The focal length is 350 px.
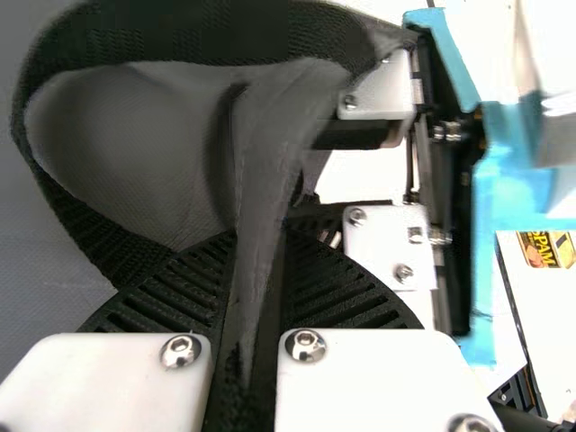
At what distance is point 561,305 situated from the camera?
1.971 ft

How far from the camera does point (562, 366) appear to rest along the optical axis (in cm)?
58.3

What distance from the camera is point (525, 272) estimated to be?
1.823ft

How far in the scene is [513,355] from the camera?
1.699 ft

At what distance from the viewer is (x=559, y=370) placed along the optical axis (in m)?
0.577

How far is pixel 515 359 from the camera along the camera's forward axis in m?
0.519

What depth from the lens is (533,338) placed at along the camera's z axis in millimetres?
548

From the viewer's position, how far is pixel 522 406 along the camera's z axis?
0.517m
